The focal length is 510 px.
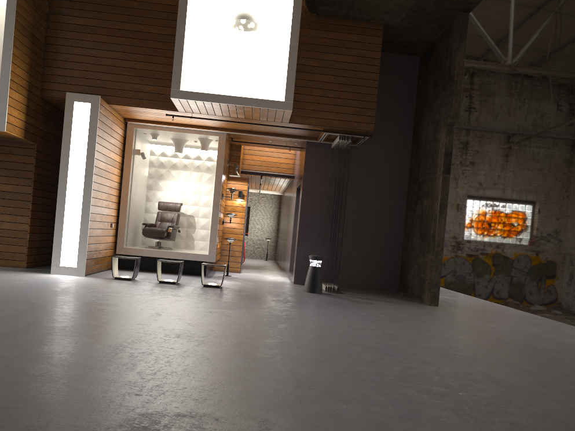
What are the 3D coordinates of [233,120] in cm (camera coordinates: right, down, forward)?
(-102, -178, 968)

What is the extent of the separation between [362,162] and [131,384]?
28.1ft

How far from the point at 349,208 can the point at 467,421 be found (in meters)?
8.07

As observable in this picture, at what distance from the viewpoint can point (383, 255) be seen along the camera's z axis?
35.9 feet

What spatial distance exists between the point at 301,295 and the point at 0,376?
612 centimetres

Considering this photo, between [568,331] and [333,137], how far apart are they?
5469 mm

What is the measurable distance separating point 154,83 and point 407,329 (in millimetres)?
6273

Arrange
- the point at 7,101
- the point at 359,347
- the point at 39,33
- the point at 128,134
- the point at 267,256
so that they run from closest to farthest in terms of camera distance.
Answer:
the point at 359,347 < the point at 7,101 < the point at 39,33 < the point at 128,134 < the point at 267,256

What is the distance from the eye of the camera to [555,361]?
5.00m

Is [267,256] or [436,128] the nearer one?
[436,128]

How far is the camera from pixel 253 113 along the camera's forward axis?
29.6 feet

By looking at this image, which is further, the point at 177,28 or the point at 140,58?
the point at 140,58

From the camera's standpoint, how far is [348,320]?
6.49 metres

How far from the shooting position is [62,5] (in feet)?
30.5

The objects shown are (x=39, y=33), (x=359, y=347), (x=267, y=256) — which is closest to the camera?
(x=359, y=347)

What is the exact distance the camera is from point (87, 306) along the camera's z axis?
5.79m

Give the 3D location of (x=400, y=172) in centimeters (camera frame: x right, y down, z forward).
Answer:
(242, -91, 1103)

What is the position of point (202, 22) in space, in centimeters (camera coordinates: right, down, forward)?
(-167, -378, 1025)

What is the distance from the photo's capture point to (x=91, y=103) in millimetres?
8803

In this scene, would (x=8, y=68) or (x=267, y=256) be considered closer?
(x=8, y=68)

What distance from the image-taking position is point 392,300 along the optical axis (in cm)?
931

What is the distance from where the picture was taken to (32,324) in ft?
15.0

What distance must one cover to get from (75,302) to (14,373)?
2.93 meters
